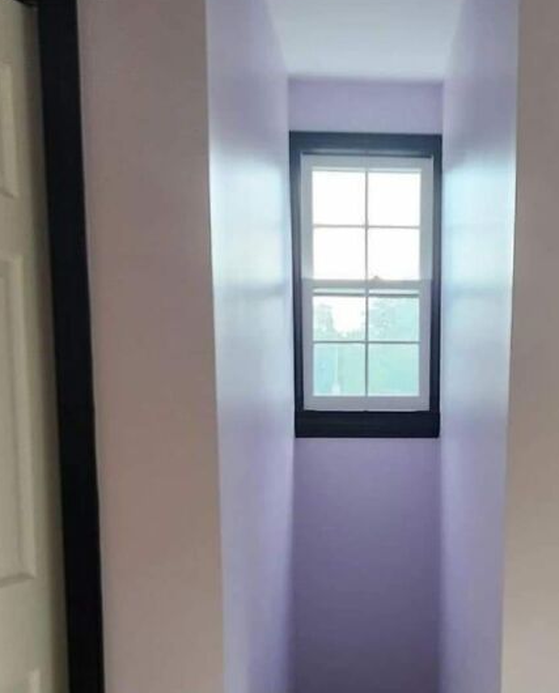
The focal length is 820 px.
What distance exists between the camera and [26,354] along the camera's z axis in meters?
1.75

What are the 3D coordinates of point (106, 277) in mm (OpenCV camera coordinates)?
(-346, -129, 1778)

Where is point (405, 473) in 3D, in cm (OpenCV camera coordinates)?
(55, 56, 348)

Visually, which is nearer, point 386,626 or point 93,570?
point 93,570

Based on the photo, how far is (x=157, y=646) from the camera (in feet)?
5.64

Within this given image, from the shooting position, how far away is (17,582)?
167 centimetres

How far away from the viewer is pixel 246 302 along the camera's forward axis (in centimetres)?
225

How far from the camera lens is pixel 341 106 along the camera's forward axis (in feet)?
11.8

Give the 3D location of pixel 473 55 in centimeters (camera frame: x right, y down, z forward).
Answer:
(56, -82, 247)

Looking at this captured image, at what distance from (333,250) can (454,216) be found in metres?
0.85

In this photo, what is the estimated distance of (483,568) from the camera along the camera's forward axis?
1.99 m

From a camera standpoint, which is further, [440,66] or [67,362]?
[440,66]

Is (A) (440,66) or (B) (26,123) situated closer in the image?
(B) (26,123)

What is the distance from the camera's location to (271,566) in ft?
8.68

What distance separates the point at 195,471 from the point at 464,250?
1.30m

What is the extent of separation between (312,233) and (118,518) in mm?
2157

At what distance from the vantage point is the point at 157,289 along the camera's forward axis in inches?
69.7

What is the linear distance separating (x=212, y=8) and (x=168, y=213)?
452 millimetres

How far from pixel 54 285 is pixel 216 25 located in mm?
664

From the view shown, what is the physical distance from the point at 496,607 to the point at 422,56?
2.25 meters

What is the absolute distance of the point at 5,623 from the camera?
1.63 m
